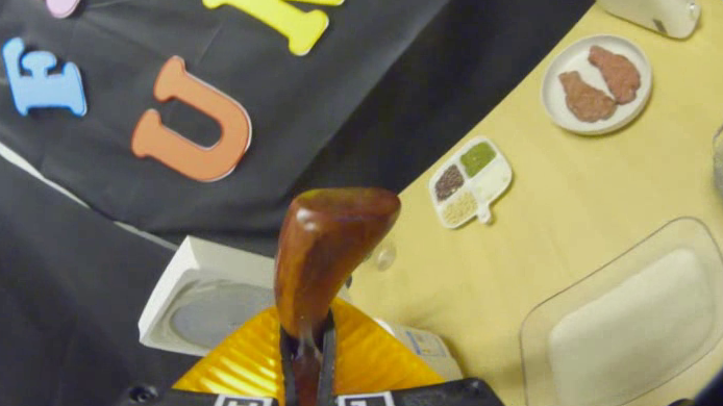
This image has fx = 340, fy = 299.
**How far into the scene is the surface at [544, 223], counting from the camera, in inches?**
In this image, the depth of the surface at [544, 223] is roughly 17.3 inches.

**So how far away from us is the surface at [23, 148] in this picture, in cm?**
Seen from the camera, the surface at [23, 148] lies at a depth of 58.8 centimeters.

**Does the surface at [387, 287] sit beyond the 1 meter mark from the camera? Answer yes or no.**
No

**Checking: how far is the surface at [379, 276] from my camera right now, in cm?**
The surface at [379, 276] has a depth from the camera of 69.4 centimeters.

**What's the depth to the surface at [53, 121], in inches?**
Along the camera's viewing axis, the surface at [53, 121] is 23.8 inches out.

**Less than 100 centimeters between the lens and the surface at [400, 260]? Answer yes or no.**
Yes

